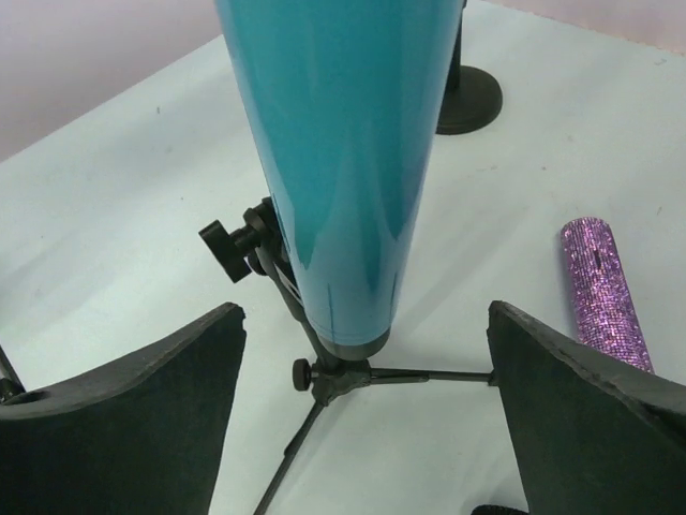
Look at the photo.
With respect to the gripper tips, the lateral displacement of the purple glittery microphone near <601, 299> is 0.16m right.
The along-axis distance from the fingertips to the purple glittery microphone near <601, 299> works out to 0.10m.
The left/right displacement of the black tripod stand near <248, 251> relative to the tool tip is 0.05m left.
